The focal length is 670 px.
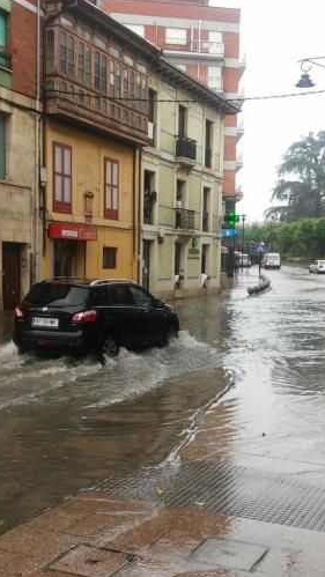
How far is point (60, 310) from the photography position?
37.0 ft

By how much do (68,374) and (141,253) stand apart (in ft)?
60.9

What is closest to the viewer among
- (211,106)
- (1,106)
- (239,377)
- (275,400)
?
(275,400)

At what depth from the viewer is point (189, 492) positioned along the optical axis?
519 centimetres

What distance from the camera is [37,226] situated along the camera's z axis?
21783mm

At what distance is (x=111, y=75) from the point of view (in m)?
24.7

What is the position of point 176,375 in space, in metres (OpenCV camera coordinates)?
(0.23, 1.43, 11.08)

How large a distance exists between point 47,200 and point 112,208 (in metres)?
4.70

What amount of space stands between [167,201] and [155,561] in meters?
28.4

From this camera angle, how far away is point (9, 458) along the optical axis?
20.4 ft

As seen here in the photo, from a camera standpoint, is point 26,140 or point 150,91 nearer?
point 26,140

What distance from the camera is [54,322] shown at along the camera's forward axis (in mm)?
11307

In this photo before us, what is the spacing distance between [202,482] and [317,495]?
91cm

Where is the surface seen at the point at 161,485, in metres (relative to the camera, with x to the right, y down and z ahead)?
(-0.01, 1.58, 5.38)

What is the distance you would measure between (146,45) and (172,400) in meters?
21.1

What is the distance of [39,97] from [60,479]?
18114 mm

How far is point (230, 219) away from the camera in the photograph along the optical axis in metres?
37.9

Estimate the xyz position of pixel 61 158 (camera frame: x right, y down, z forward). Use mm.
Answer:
(-3414, -4394, 23145)

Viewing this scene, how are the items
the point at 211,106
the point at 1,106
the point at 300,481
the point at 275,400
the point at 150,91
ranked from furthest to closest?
1. the point at 211,106
2. the point at 150,91
3. the point at 1,106
4. the point at 275,400
5. the point at 300,481

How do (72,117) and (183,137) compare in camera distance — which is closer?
(72,117)

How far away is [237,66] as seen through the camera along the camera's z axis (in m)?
53.1

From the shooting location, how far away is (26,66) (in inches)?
832

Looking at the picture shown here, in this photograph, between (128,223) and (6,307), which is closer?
(6,307)
